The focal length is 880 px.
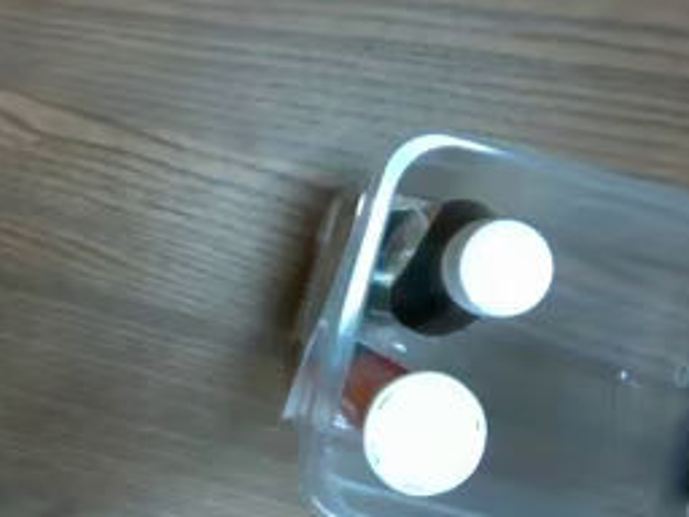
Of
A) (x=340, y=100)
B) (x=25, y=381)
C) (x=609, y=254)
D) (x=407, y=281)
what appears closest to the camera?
(x=407, y=281)

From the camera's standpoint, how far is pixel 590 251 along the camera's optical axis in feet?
1.339

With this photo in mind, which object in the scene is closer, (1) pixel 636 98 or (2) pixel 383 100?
(2) pixel 383 100

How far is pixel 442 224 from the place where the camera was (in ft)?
1.026

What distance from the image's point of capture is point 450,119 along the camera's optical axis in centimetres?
39.2

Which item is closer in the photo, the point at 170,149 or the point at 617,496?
the point at 170,149

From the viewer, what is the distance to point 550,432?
40.6 centimetres

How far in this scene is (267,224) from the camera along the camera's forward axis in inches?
14.72

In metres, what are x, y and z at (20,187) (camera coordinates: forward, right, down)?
(0.349, -0.135, -0.030)

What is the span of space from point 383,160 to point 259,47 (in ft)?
0.236

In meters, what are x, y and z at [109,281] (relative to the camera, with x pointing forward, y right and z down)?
(0.358, -0.099, 0.010)

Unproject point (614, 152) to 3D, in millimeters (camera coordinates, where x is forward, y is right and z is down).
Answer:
(411, 118, -47)

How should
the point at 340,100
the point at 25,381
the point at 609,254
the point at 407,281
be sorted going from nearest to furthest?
the point at 407,281, the point at 25,381, the point at 340,100, the point at 609,254

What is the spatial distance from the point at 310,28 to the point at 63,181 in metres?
0.124

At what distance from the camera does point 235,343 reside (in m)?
0.372

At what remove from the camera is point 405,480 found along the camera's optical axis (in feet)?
0.803

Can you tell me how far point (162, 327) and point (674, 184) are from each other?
238mm

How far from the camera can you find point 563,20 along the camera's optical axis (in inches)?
15.90

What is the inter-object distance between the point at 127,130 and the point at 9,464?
0.489 feet

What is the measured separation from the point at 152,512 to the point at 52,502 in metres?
0.043

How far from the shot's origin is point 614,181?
0.411 metres

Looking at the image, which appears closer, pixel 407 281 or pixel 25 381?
pixel 407 281
